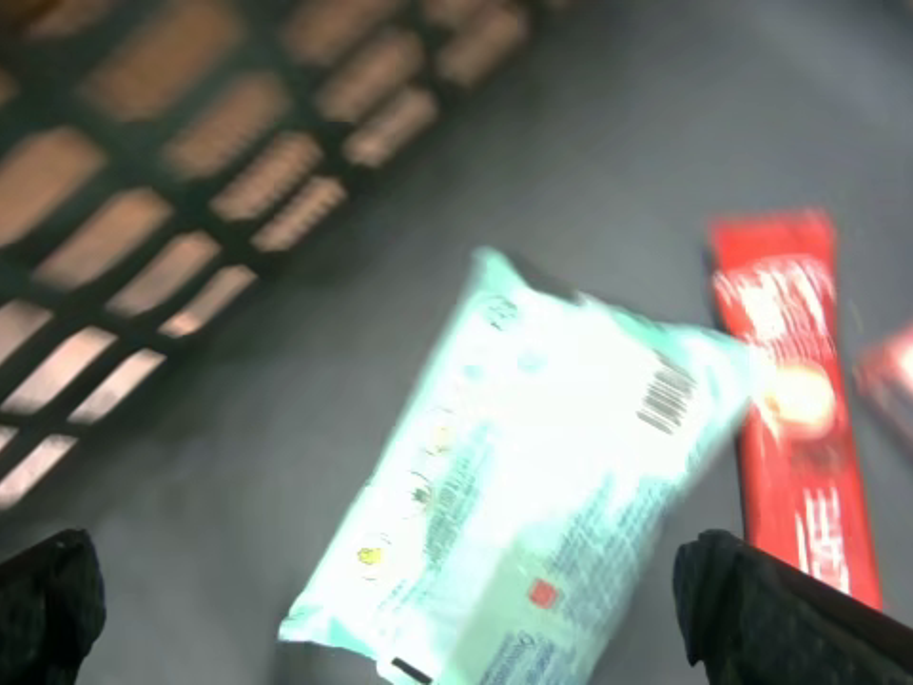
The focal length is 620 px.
- With respect to the gripper, is the red packet @ (803, 493) located on the left or on the right? Return JSON.
- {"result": "right"}
- Along the gripper's pointing direction, how far is the fingertip plane from the red packet @ (803, 493)? Use cm. Return JSON.
- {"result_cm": 5.7}
